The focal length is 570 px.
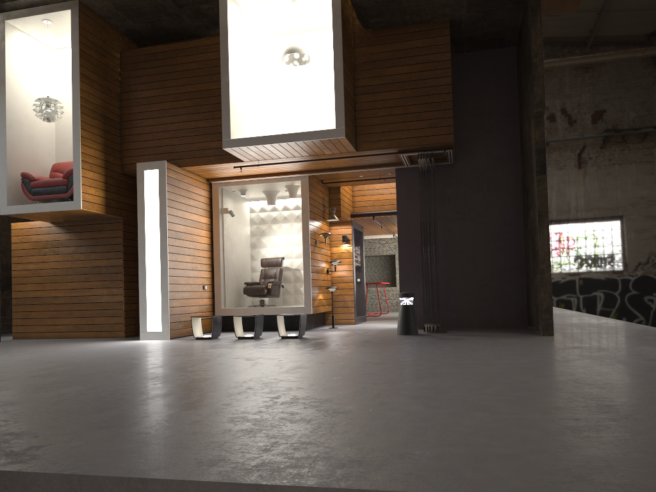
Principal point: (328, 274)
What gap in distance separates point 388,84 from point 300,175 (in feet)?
8.16

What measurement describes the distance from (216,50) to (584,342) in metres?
7.73

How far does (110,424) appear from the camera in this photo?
323 cm

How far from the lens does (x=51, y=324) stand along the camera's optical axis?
10803 millimetres

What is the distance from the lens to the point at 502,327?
10.2 metres

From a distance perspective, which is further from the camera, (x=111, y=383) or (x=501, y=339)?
(x=501, y=339)

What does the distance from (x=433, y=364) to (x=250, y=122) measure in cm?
616

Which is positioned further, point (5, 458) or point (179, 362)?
point (179, 362)

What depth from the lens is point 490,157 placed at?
10336 mm

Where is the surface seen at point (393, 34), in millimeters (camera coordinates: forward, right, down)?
(9420, 1079, -3975)

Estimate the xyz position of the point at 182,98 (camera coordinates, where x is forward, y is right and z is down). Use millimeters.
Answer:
(10271, -2627, -3187)

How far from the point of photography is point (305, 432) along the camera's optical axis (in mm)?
2903

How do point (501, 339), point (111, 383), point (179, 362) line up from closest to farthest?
point (111, 383) → point (179, 362) → point (501, 339)

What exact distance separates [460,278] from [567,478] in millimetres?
8489

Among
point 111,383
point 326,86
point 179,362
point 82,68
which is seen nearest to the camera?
point 111,383

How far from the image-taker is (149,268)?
980cm

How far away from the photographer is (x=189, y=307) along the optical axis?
1044 cm

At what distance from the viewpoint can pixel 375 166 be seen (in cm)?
1052

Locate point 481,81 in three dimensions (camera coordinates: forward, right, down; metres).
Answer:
(10.41, 2.81, -3.53)

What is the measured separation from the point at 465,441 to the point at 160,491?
1.36m

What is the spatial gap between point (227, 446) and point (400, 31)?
8.42 m

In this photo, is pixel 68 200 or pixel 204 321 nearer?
pixel 68 200

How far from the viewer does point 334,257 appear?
41.3ft
